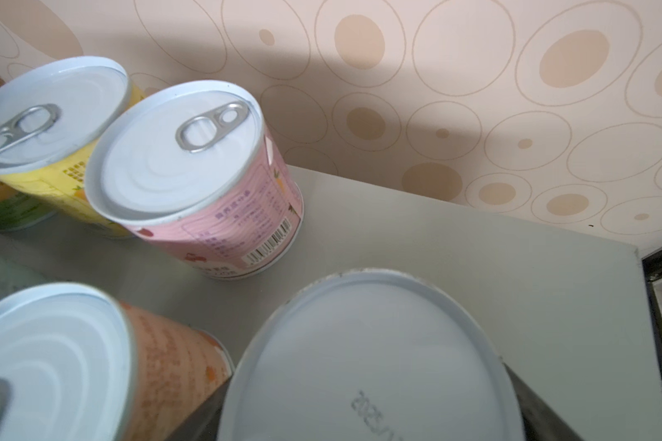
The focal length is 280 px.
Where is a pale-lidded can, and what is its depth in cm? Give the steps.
Location: (187, 174)
Edges: (163, 248), (250, 95)
Size in pixels = sqrt((250 - 163)**2 + (248 - 95)**2) = 176 px
Actual size ~ 7.4 cm
Depth = focal length * actual size / size in pixels = 280 * 7.4 / 176 = 11.8 cm
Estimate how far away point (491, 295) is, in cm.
14.4
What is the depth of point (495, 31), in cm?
27.6
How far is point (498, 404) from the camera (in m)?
0.07
